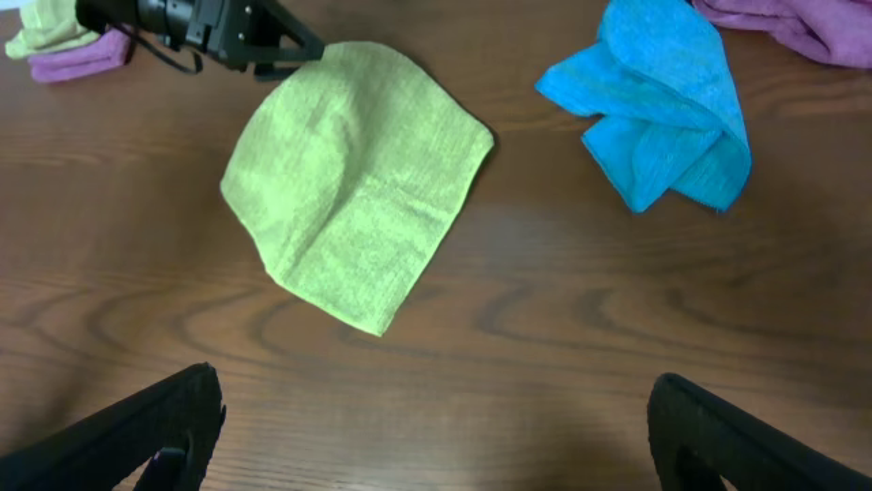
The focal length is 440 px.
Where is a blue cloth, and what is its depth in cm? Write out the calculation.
Position in the image: (649, 79)
Opposite edges: (597, 161), (726, 60)
Size in the image = sqrt((726 - 597)**2 + (161 - 60)**2) = 164 px
Actual size ~ 17.0 cm
Distance = focal length * actual size / size in the image = 440 * 17.0 / 164 = 45.6 cm
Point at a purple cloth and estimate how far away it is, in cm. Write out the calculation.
Position in the image: (64, 66)
Opposite edges: (32, 75), (129, 43)
Size in the image = sqrt((129 - 32)**2 + (75 - 43)**2) = 102 px
Actual size ~ 15.9 cm
Distance = focal length * actual size / size in the image = 440 * 15.9 / 102 = 68.6 cm
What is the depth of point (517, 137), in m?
0.485
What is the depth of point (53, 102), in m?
0.656
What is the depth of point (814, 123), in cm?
42.9
